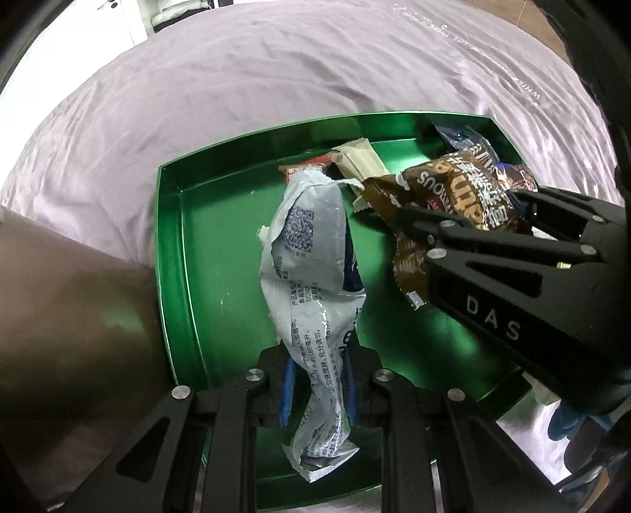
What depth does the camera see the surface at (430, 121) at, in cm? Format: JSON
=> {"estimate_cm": 16.0}
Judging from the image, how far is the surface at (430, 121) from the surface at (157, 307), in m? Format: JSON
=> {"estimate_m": 0.238}
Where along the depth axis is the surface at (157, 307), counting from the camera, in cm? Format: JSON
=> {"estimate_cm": 11.4}
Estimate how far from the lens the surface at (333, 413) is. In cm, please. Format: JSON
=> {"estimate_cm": 8.9}
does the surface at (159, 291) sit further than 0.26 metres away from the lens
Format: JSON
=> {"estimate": false}
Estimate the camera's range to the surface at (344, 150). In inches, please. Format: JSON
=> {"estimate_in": 5.9}
